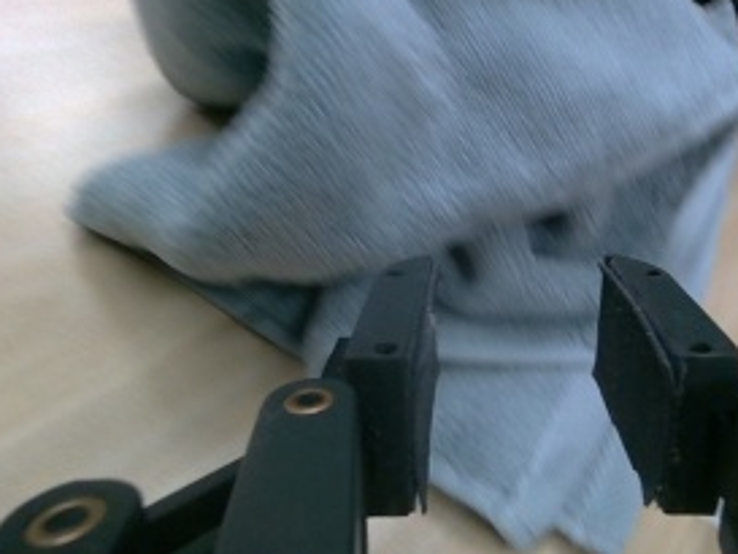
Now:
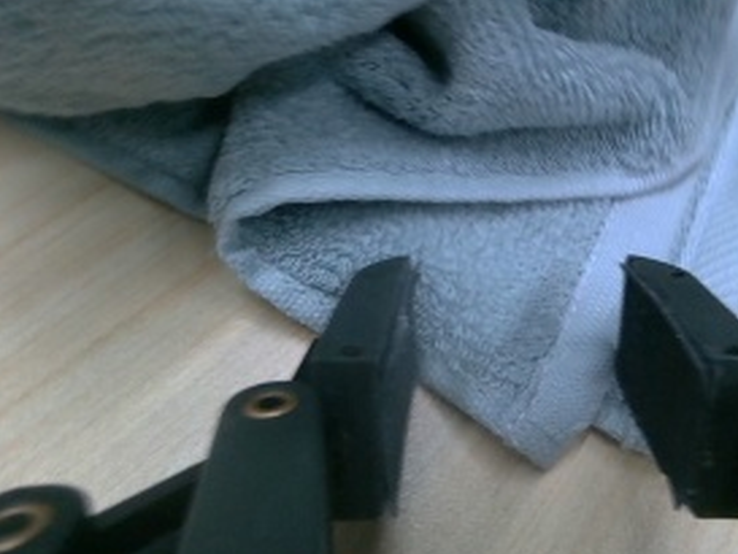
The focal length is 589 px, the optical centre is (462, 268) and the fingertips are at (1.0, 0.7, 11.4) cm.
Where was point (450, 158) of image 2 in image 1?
[467, 330]
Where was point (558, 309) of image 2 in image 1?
[533, 439]
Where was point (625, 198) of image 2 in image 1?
[585, 364]
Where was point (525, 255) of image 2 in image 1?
[512, 403]
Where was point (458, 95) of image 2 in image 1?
[478, 287]
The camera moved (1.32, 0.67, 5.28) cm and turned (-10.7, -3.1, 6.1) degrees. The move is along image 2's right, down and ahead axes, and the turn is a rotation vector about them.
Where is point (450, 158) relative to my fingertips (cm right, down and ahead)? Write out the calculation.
Match in image 1: (467, 330)
Lens distortion: small
With the camera's turn undone = (467, 330) rotated by (10.7, 3.1, -6.1) degrees = (500, 217)
Disparity in y = 217 - 158 = 59 px
Pixels from centre = 217 - 268 = -51 px
Depth = (focal length * move down - pixels from centre * move ahead) / disparity = (589 * 0.67 - (-51) * 5.28) / 59 = (394.63 - (-269.28)) / 59 = 663.91 / 59 = 11.3 cm
Right of the camera = (x - centre x) * depth / focal length = (450 - 462) * 11.3 / 589 = -0.2 cm
Down from the camera = (y - centre y) * depth / focal length = (158 - 268) * 11.3 / 589 = -2.1 cm
From the fingertips = (right, down, depth) - fingertips = (-0.2, -2.1, 11.3) - (1.0, 0.7, 11.4) = (-1.2, -2.8, -0.1) cm
Between the fingers? no
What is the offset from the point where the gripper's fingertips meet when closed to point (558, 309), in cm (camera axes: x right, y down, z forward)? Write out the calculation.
Match in image 1: (533, 439)
Lens distortion: small
With the camera's turn undone = (533, 439) rotated by (10.7, 3.1, -6.1) degrees = (574, 316)
Disparity in x = 574 - 558 = 16 px
Pixels from centre = 574 - 462 = 112 px
Depth = (focal length * move right - pixels from centre * move ahead) / disparity = (589 * 1.32 - 112 * 5.28) / 16 = (777.48 - 591.36) / 16 = 186.12 / 16 = 11.6 cm
Right of the camera = (x - centre x) * depth / focal length = (558 - 462) * 11.6 / 589 = 1.9 cm
Down from the camera = (y - centre y) * depth / focal length = (309 - 268) * 11.6 / 589 = 0.8 cm
From the fingertips = (right, down, depth) - fingertips = (1.9, 0.8, 11.6) - (1.0, 0.7, 11.4) = (0.9, 0.1, 0.2) cm
Between the fingers? yes
